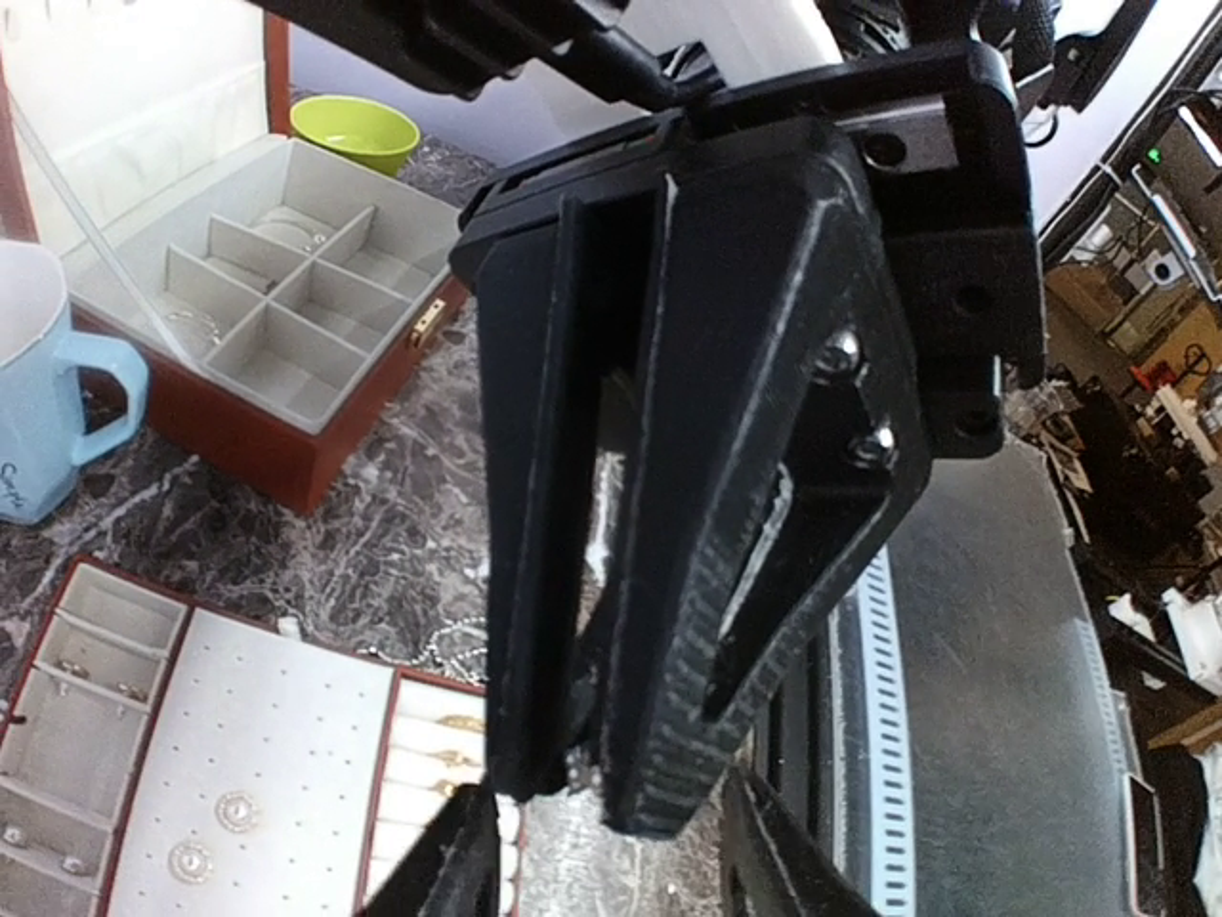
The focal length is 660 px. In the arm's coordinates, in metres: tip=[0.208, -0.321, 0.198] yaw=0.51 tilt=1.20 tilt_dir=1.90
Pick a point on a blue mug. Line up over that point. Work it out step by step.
Blue mug: at (44, 444)
Going straight down, the gripper lands at: (609, 808)
Error right in the image ≈ -0.190 m
Error up in the image ≈ 0.120 m
Image right, in the arm's axes = (cos(yaw), sin(yaw)) = (cos(0.51), sin(0.51)) = (0.873, 0.488)
Image up, in the arm's axes = (-sin(yaw), cos(yaw)) = (-0.488, 0.873)
Move = error right · image right + error up · image up = -0.190 · (0.873, 0.488) + 0.120 · (-0.488, 0.873) = (-0.224, 0.012) m
Goal = tip + move = (0.208, -0.321) + (-0.224, 0.012) = (-0.016, -0.309) m
Distance to move = √((-0.224)² + 0.012²) = 0.224 m
Lined up to begin with (within 0.02 m)? 0.224 ≥ 0.02, so no
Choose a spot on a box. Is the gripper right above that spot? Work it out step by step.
Box: at (201, 763)
Going straight down, the gripper lands at: (609, 808)
Error right in the image ≈ -0.090 m
Error up in the image ≈ 0.028 m
Image right, in the arm's axes = (cos(yaw), sin(yaw)) = (cos(0.51), sin(0.51)) = (0.873, 0.488)
Image up, in the arm's axes = (-sin(yaw), cos(yaw)) = (-0.488, 0.873)
Move = error right · image right + error up · image up = -0.090 · (0.873, 0.488) + 0.028 · (-0.488, 0.873) = (-0.092, -0.019) m
Goal = tip + move = (0.208, -0.321) + (-0.092, -0.019) = (0.116, -0.340) m
Distance to move = √((-0.092)² + (-0.019)²) = 0.094 m
Lined up (within 0.02 m)? 0.094 ≥ 0.02, so no
